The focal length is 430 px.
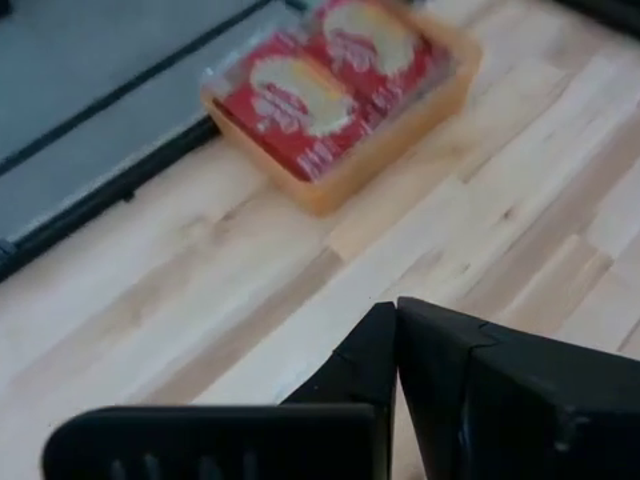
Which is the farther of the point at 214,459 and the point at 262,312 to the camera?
the point at 262,312

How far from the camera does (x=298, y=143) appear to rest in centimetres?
40.9

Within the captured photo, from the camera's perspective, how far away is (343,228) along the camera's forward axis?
43.9 cm

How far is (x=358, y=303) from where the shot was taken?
0.399 metres

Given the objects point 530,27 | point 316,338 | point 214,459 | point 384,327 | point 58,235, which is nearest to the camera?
point 214,459

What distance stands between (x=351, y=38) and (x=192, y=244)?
272 millimetres

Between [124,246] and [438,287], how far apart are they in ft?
1.031

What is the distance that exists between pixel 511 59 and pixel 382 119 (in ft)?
0.796

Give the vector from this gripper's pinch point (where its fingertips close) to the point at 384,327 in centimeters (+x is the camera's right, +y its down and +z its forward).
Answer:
(-0.5, -0.3, -2.2)

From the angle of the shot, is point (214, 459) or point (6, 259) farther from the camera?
point (6, 259)

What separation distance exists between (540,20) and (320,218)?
42.4 cm

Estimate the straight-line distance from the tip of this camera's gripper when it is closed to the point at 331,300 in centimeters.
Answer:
29.8

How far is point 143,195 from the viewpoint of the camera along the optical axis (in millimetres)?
480

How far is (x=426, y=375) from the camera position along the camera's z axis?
0.070m

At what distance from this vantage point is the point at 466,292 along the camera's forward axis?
1.278 ft

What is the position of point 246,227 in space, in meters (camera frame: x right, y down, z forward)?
(-0.075, -0.013, 0.450)

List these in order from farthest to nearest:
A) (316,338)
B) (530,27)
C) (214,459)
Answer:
1. (530,27)
2. (316,338)
3. (214,459)

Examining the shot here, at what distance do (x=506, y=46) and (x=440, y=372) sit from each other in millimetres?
591

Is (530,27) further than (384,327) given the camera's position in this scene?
Yes

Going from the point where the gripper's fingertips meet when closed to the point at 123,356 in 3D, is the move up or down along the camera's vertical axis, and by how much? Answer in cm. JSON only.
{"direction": "down", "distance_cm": 8.3}

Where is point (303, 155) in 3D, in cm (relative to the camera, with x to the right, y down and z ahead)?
(-1.5, -7.8, 40.3)

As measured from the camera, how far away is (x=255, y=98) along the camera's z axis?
0.429m

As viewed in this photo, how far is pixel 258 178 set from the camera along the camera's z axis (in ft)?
1.561

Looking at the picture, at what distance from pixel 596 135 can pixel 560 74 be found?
0.338 ft

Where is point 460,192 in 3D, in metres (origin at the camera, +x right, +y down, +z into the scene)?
(0.147, -0.049, 0.443)

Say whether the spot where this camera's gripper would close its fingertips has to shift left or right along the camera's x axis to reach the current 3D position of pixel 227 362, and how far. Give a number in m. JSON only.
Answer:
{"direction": "left", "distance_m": 0.099}

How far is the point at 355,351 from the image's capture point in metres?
0.075
